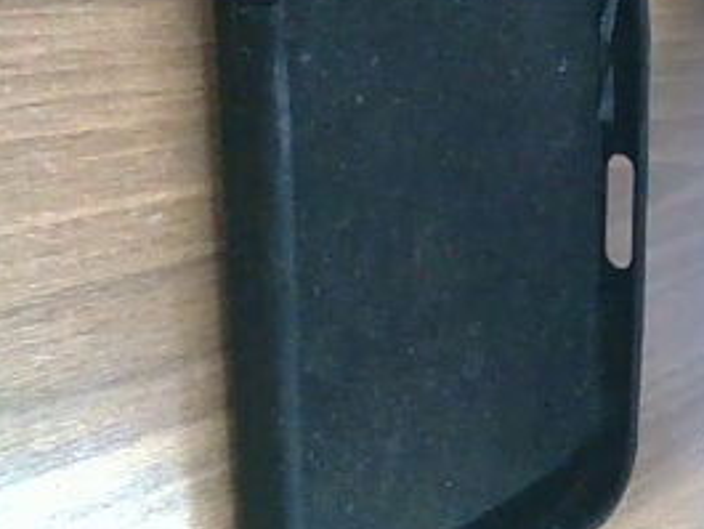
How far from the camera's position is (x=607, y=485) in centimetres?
18.2

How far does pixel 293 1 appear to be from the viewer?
123 millimetres

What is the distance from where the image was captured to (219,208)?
0.423 ft

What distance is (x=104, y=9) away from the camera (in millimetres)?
114

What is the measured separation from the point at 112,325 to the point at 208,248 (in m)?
0.015

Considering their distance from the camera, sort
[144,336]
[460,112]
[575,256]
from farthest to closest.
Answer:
[575,256]
[460,112]
[144,336]

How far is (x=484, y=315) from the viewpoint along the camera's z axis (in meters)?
0.159

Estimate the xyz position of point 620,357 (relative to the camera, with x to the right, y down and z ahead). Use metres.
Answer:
(0.047, 0.016, 0.182)

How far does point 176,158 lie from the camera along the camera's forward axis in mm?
124

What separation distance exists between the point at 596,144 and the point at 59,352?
9.2cm

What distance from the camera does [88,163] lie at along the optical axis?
116 mm

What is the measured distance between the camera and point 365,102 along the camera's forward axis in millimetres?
134

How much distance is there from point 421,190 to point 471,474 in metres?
0.048

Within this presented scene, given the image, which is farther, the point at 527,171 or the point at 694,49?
the point at 694,49

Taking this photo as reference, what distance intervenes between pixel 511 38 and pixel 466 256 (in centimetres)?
3.3

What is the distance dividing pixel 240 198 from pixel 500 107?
0.153 ft

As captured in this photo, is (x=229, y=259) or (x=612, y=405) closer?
(x=229, y=259)

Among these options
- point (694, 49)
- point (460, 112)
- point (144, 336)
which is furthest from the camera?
point (694, 49)

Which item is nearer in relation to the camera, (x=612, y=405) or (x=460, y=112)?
(x=460, y=112)

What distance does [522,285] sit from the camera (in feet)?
0.535

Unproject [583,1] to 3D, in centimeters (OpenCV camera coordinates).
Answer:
(3.7, -4.2, 16.0)

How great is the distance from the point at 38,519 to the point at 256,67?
55mm

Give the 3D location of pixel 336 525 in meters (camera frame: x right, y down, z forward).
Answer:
(-0.002, 0.035, 0.147)
